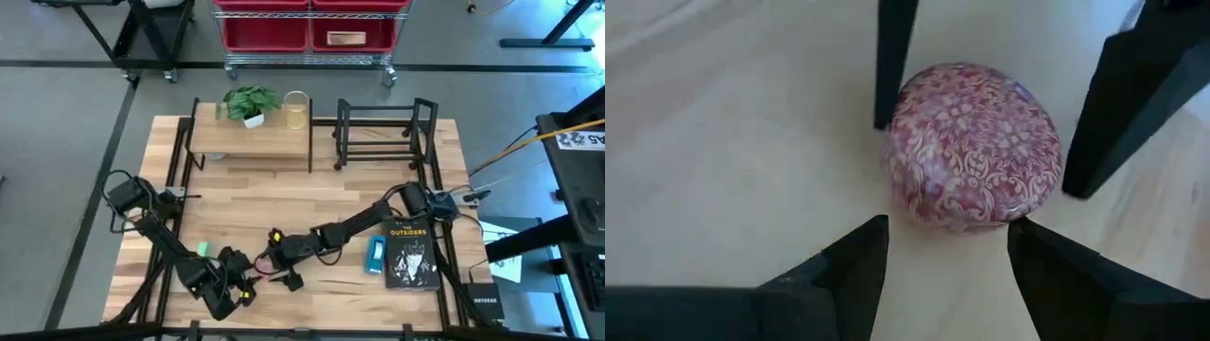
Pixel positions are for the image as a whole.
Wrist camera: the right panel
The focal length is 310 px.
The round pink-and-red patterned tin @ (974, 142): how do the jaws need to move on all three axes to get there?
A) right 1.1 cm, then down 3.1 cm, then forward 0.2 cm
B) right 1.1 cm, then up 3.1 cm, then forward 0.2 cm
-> B
